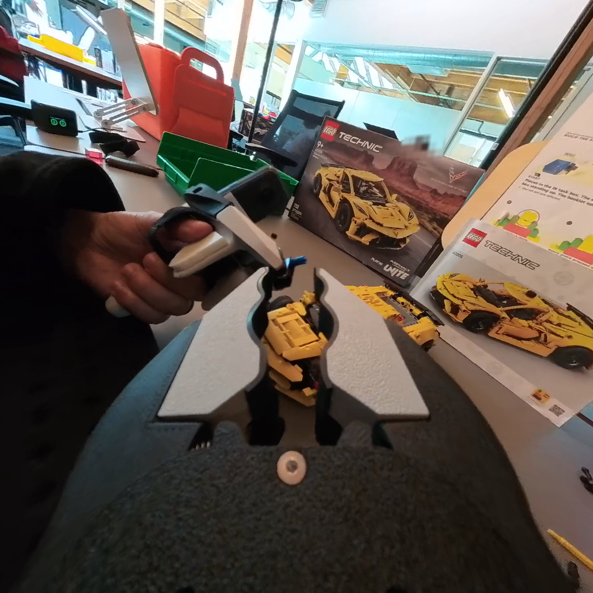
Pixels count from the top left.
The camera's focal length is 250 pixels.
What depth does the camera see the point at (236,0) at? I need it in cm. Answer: 436.6 centimeters
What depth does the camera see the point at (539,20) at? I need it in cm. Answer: 260.4 centimeters
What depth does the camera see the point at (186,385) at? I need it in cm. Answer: 7.0 centimeters
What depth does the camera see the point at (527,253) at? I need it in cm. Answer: 37.0 centimeters
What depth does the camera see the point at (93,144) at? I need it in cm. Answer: 66.3 centimeters
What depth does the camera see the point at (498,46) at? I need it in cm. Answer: 286.2 centimeters
